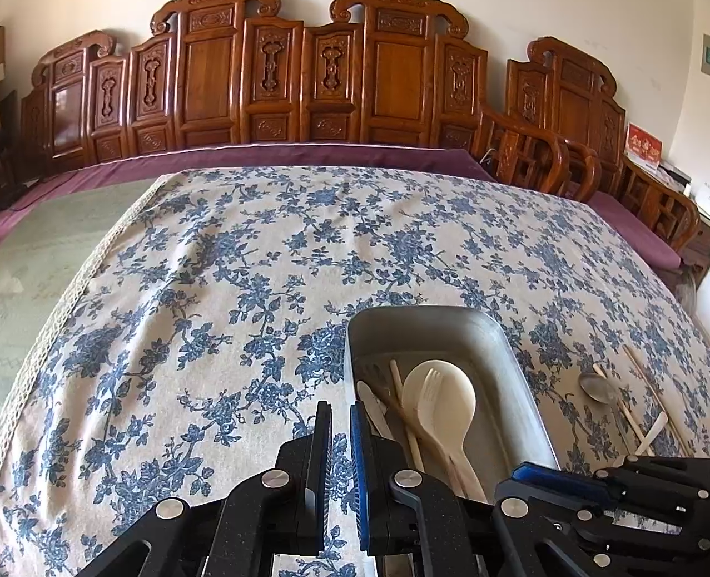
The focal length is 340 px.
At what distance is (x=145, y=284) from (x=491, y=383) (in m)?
0.368

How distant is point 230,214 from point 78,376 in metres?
0.308

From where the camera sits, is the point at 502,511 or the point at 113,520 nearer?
the point at 502,511

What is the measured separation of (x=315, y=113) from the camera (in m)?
1.142

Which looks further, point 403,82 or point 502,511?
point 403,82

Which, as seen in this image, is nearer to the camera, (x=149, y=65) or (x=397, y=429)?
(x=397, y=429)

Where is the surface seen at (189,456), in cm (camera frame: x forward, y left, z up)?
(19.9, 11.6, -11.6)

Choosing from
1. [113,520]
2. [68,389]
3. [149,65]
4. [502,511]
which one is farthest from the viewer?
[149,65]

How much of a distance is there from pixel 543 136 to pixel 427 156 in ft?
1.382

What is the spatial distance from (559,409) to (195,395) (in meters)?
0.313

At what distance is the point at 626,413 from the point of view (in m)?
0.248

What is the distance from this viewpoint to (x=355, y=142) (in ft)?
3.965

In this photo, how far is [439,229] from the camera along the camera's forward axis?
18.69 inches

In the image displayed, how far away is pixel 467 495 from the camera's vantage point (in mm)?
176

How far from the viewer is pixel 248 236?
42.1 centimetres

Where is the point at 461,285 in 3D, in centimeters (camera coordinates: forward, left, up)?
(37.7, -12.1, 0.5)

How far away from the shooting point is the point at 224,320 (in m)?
0.304

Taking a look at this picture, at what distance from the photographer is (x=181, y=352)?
0.269 metres

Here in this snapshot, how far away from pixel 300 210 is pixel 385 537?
1.531 feet

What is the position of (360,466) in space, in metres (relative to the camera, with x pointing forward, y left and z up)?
(0.082, -0.002, -0.047)

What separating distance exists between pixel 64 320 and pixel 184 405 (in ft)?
0.687

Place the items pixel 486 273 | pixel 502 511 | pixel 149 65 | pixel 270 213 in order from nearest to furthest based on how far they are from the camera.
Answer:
pixel 502 511, pixel 486 273, pixel 270 213, pixel 149 65

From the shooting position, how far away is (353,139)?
3.936 feet
